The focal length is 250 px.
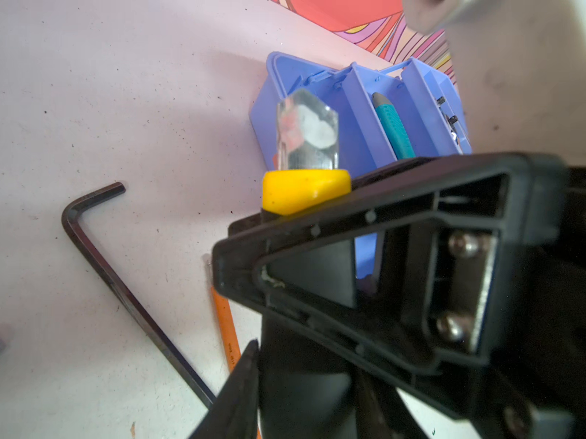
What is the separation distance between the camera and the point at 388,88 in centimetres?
32.4

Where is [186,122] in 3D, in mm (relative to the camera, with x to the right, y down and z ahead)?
(-106, -92, 252)

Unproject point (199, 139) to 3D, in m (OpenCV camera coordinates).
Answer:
(-0.095, -0.077, 0.253)

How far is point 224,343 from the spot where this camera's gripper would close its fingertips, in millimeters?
129

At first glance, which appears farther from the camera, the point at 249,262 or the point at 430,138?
the point at 430,138

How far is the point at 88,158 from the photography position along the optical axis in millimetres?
198

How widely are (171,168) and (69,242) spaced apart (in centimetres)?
9.1

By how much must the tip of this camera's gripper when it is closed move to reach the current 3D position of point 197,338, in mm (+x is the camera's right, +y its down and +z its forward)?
(-77, 37, 101)

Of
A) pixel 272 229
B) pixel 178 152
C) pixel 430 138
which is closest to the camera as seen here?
pixel 272 229

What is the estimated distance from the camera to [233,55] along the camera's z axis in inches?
12.55

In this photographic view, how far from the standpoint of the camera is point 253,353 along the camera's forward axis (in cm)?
8.6

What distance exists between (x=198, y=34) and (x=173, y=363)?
1.078 ft

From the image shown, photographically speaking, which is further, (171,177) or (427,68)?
(427,68)

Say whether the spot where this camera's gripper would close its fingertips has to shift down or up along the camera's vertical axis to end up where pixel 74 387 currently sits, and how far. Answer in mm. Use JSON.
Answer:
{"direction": "down", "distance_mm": 45}

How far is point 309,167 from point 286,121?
0.018m

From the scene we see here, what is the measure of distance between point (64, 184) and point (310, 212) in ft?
0.677

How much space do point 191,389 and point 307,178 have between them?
184 mm

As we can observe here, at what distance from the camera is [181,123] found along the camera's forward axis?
0.818ft

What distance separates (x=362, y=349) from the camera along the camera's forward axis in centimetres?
7.2

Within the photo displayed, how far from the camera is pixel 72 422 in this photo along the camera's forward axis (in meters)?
0.151

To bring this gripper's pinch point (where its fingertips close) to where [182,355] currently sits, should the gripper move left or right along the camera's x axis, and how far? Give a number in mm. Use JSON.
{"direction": "left", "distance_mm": 85}

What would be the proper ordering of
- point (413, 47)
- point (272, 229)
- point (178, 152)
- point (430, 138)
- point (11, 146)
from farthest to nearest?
point (413, 47) → point (430, 138) → point (178, 152) → point (11, 146) → point (272, 229)

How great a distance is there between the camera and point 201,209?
0.757ft

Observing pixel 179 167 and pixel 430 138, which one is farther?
pixel 430 138

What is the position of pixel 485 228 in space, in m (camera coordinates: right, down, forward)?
(0.045, 0.002, 0.056)

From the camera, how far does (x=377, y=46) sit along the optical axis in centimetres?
59.7

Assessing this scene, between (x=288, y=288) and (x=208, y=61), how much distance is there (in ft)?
1.010
